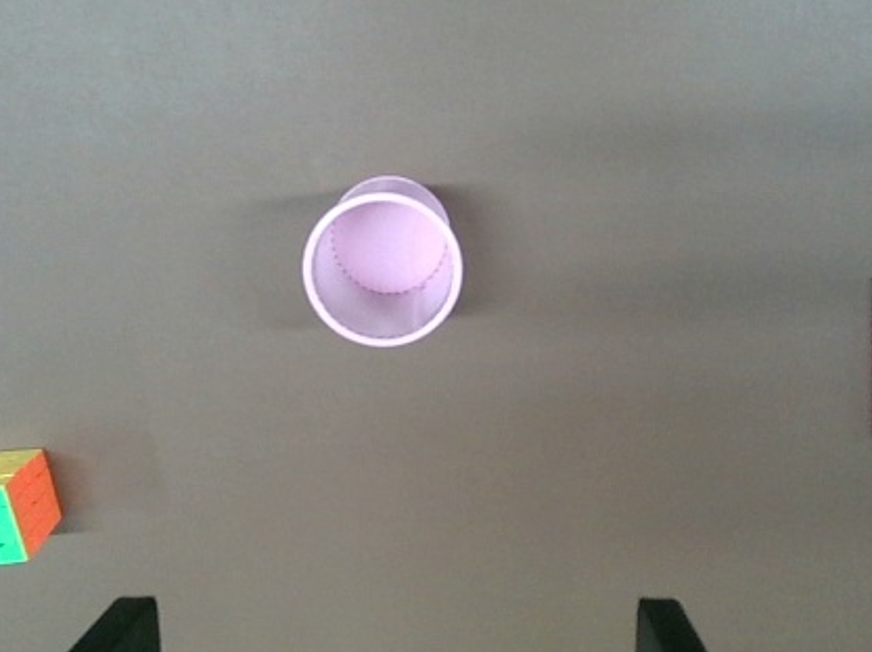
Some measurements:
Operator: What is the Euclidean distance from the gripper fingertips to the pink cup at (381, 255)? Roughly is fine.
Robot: 40cm.
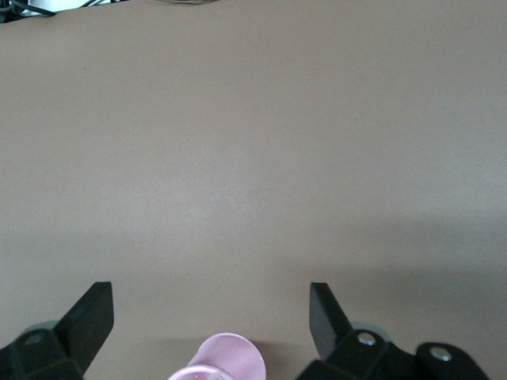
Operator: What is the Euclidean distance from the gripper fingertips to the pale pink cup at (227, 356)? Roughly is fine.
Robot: 20cm.
